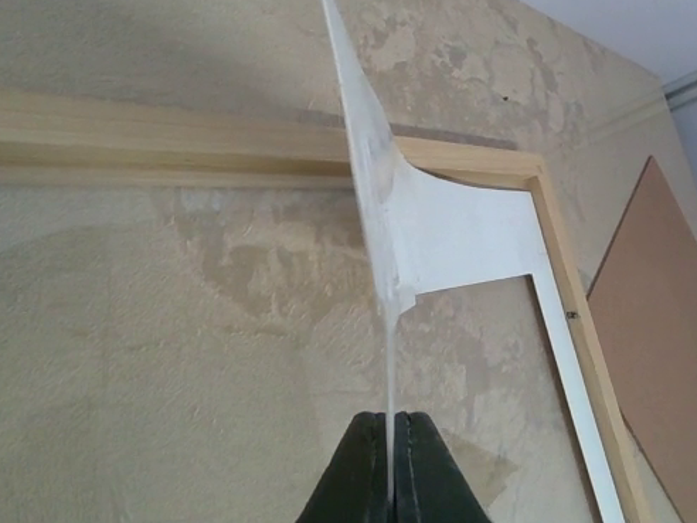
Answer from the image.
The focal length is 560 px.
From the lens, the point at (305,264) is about 0.22 meters away.
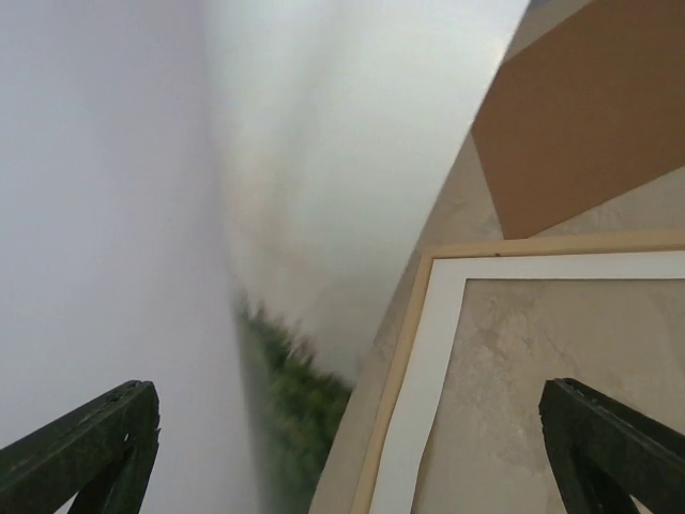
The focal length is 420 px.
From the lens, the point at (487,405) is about 0.40 meters away.
